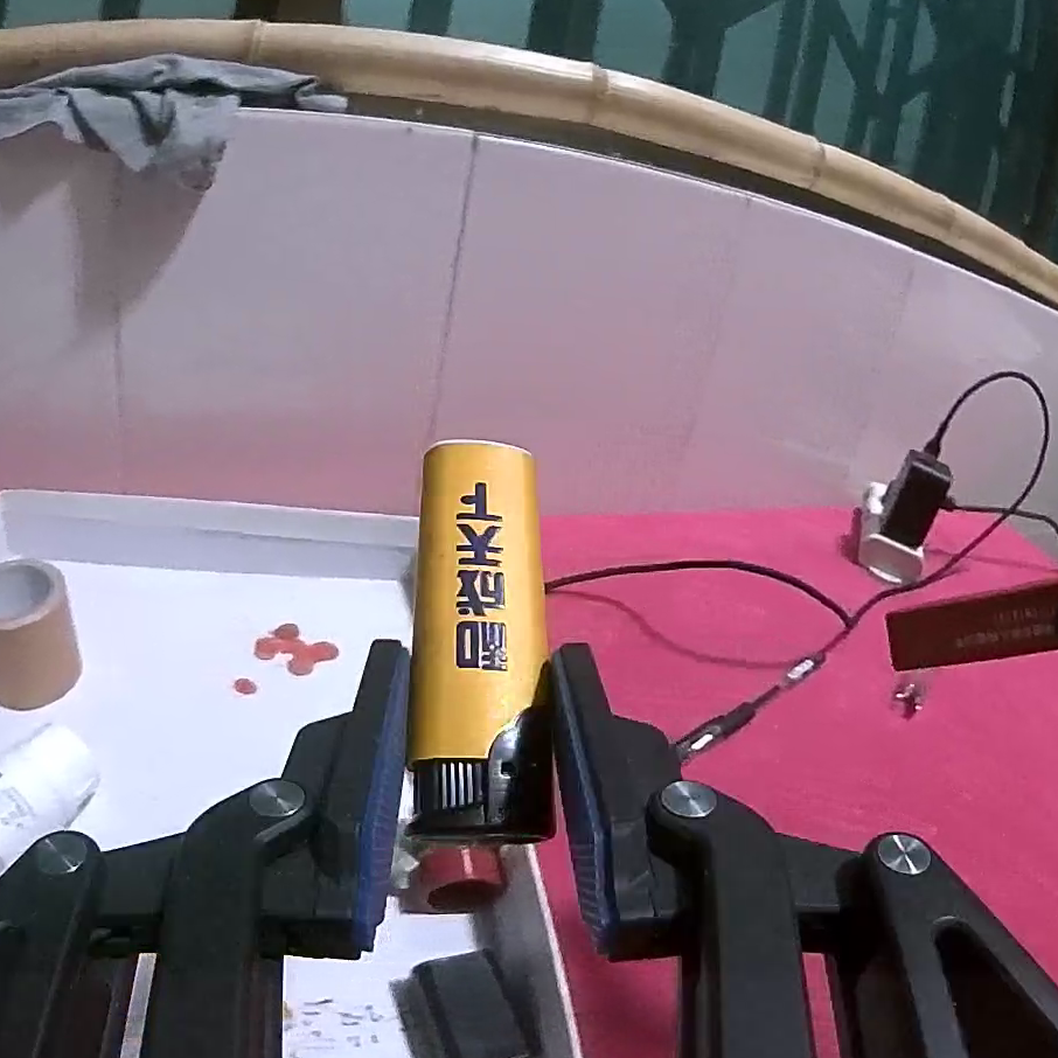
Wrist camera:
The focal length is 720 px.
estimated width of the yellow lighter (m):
0.02
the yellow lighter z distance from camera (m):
0.12
